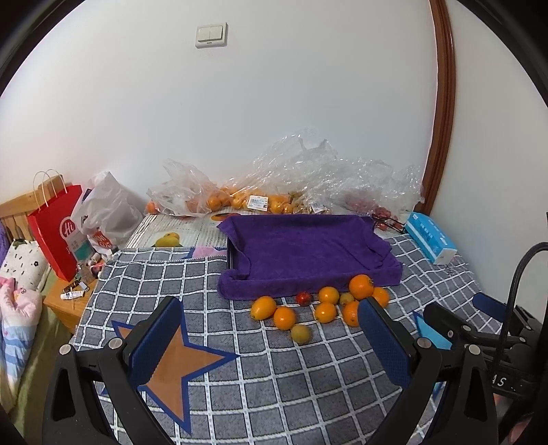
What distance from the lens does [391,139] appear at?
1.840 ft

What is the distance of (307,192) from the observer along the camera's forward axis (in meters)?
0.548

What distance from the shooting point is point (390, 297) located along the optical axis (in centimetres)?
33.4

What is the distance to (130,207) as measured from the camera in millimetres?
546

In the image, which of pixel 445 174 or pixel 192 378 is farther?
pixel 445 174

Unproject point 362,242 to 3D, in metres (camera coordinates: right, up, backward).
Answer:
(0.217, -0.008, -0.467)

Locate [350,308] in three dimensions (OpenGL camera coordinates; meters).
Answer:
(0.119, -0.105, -0.288)

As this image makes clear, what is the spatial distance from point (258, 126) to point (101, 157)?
53.1 cm

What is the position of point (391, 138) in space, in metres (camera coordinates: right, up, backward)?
(0.402, 0.335, -0.559)

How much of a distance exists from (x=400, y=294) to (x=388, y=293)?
0.100ft

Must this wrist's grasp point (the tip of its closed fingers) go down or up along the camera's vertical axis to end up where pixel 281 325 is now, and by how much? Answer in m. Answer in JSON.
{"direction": "down", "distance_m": 0.085}

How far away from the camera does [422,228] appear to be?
45.0 centimetres

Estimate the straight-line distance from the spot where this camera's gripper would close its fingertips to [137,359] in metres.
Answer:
0.089

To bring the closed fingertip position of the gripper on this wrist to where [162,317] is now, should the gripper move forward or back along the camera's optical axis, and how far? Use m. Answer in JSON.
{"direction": "back", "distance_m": 0.047}

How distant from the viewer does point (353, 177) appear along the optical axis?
47.8 cm

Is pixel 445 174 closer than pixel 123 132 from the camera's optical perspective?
No

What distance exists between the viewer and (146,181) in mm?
571

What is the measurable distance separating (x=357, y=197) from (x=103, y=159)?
0.798m

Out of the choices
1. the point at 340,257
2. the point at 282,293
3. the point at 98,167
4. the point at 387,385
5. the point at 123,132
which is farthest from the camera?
the point at 98,167

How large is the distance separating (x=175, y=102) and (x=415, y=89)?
30.11 inches

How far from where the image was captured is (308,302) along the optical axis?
32.0 cm

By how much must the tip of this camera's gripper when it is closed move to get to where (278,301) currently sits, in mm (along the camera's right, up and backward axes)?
(14, -66, -198)

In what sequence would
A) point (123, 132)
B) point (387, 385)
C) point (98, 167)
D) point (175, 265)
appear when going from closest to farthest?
point (387, 385) < point (175, 265) < point (123, 132) < point (98, 167)

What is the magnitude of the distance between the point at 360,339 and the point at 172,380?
267 millimetres

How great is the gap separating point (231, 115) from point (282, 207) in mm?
293

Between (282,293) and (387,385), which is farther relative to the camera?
(282,293)

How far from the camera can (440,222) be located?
60.5 cm
